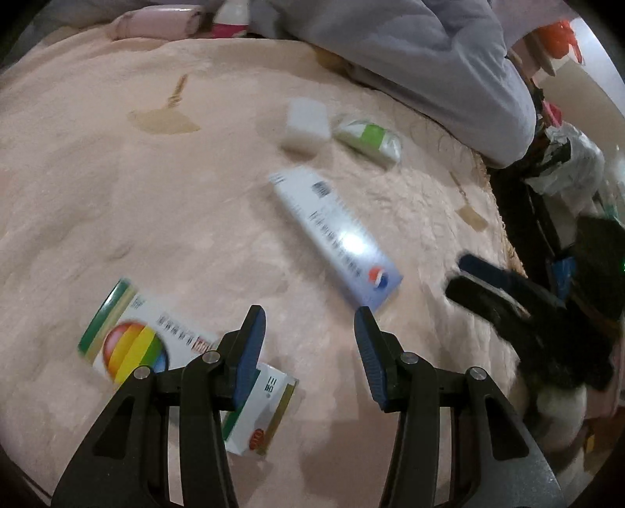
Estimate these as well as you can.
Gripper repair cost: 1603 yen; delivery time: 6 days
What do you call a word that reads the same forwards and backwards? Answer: A palindrome
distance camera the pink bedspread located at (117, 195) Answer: Approx. 12.9 cm.
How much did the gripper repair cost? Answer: 1603 yen
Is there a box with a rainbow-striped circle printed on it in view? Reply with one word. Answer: Yes
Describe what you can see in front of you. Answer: My black gripper jaws with dark blue tips reach over a pale pink, fuzzy cover. On it lie a white box with a rainbow-striped circle, a long white-and-blue box, a small white block and a small green-and-white item. Grey bedding is bunched up at the back, and another dark gripper with blurry jaws is on the right.
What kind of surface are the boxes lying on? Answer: A pale pink, fuzzy bedspread
